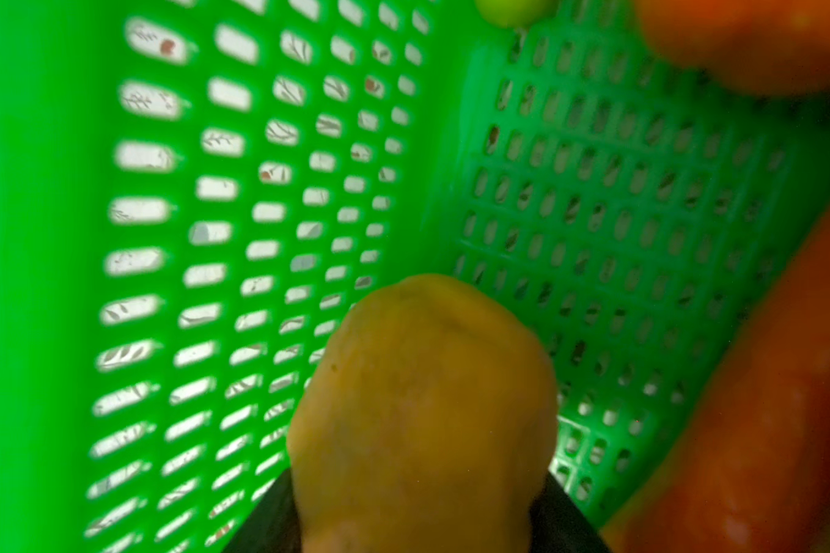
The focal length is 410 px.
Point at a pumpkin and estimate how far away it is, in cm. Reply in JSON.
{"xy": [424, 422], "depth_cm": 7.3}
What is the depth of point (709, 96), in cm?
10.0
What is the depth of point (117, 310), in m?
0.061
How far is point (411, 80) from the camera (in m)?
0.105
